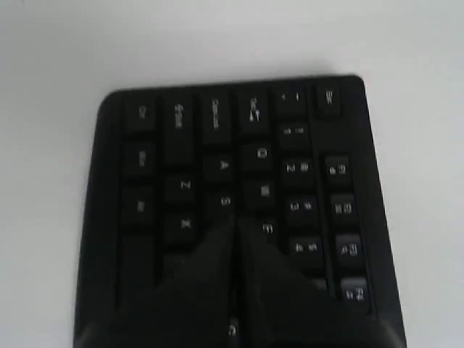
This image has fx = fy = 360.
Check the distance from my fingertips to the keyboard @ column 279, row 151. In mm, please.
67 mm away.
